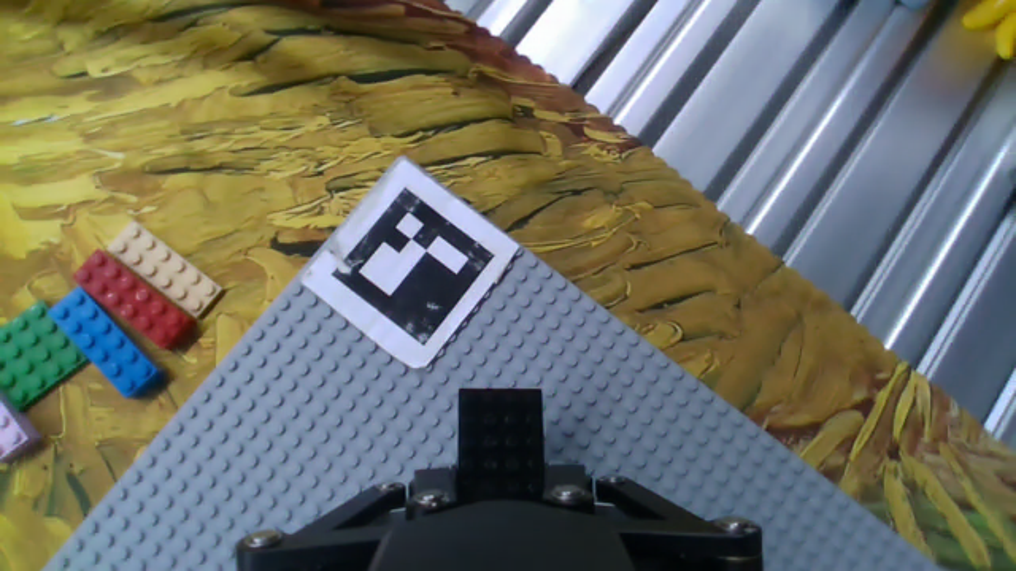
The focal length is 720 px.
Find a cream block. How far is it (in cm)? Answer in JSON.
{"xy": [162, 265], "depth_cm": 29.8}
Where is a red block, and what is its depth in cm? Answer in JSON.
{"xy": [137, 298], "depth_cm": 28.9}
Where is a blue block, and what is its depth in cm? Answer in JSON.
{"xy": [105, 343], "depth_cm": 28.5}
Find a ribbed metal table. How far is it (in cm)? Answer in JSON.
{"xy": [826, 143], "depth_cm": 34.2}
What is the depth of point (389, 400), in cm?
29.9
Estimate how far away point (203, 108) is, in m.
0.313
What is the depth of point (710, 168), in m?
0.334
